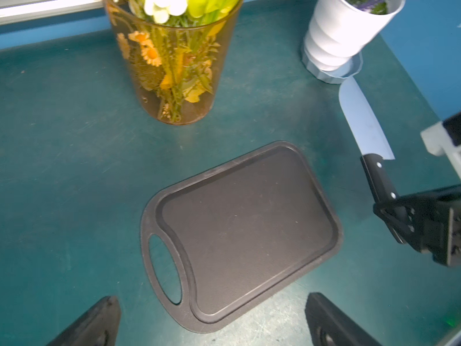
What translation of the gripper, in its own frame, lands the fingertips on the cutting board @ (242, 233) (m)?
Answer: right: 0.04, then down: 0.12, then forward: 0.17
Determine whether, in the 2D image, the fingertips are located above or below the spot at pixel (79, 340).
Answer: above
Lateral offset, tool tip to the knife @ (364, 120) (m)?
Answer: right: 0.25
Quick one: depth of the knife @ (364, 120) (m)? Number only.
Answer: 0.32
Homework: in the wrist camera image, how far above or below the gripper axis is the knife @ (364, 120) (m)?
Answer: up: 0.03
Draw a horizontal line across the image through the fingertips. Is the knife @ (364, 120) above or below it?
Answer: above
